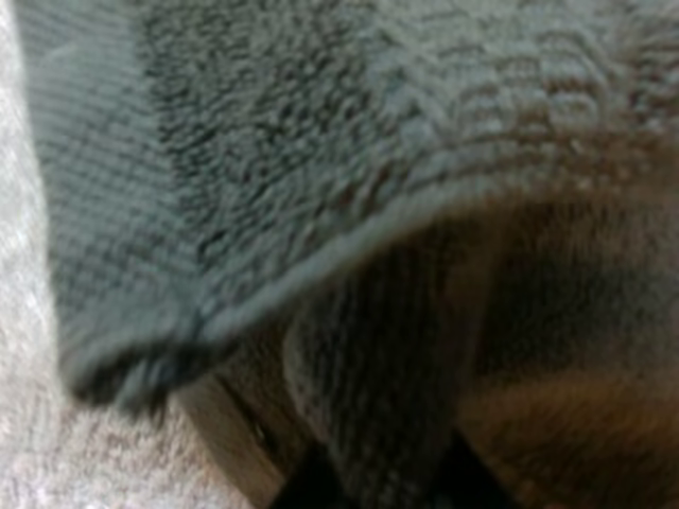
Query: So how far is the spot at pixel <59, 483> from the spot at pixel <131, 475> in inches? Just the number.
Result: 0.8
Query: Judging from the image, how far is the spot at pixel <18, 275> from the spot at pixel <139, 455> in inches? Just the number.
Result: 2.1
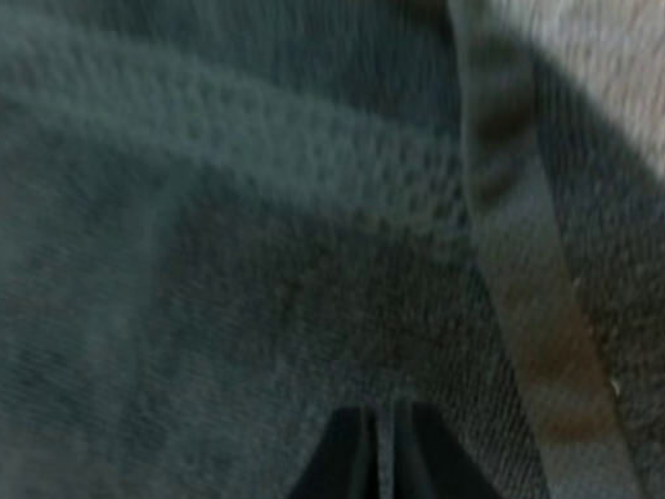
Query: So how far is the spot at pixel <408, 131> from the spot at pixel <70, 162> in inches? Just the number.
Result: 3.7
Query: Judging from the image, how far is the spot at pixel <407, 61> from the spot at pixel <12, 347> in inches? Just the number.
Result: 5.3
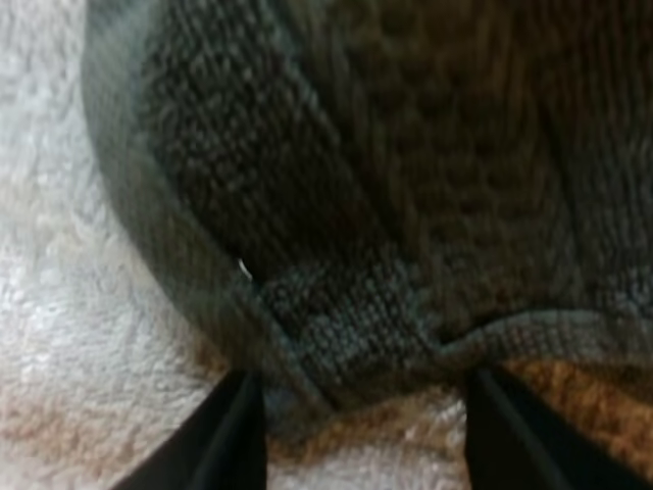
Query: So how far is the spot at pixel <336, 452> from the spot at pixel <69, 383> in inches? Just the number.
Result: 2.1
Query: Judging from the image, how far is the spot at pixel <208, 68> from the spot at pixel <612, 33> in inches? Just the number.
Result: 2.0
